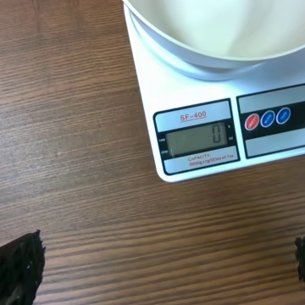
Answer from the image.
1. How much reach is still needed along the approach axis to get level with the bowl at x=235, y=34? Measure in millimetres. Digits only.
168
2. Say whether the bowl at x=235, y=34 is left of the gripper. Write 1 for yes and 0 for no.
0
